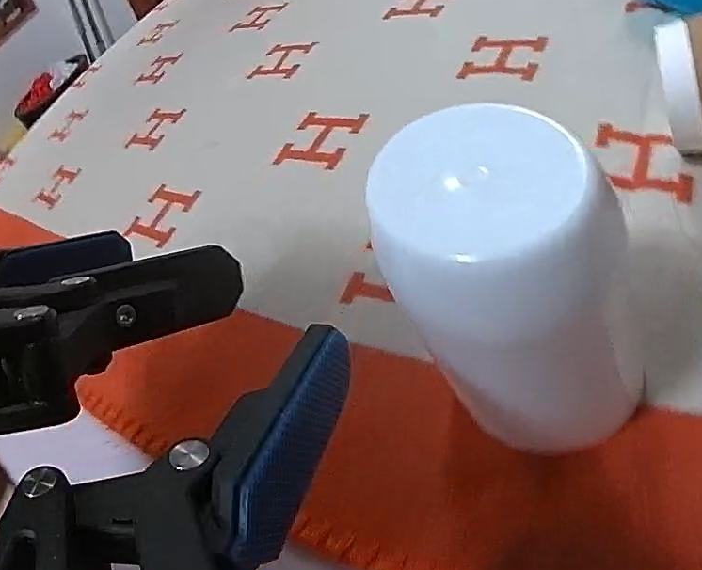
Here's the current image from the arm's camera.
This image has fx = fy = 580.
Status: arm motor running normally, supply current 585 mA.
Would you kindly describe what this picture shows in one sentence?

A black gripper with blue pads is open near a smooth white container standing on a cream and orange cloth patterned with the letter H.

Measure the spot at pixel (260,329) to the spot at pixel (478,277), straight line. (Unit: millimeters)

159

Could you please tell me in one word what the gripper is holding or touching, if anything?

Nothing

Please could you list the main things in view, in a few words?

Gripper, white container, patterned cloth

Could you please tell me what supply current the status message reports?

585 mA

